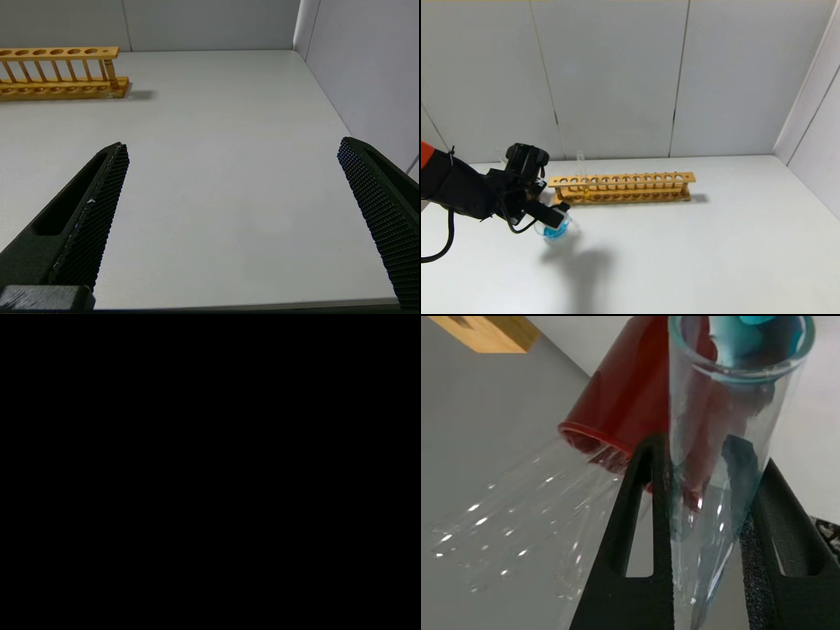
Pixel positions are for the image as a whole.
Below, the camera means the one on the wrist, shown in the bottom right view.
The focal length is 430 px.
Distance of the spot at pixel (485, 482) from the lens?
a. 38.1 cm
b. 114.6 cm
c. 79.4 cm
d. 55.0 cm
a.
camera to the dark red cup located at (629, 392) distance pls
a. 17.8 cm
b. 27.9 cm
a.
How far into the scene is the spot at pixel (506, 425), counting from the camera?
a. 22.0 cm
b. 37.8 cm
b.
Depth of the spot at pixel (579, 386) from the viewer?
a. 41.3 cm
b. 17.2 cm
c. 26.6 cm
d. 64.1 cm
a.
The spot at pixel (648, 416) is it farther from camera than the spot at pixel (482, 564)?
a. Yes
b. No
b.
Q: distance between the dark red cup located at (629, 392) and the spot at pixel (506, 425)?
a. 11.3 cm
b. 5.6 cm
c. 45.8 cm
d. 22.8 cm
d.
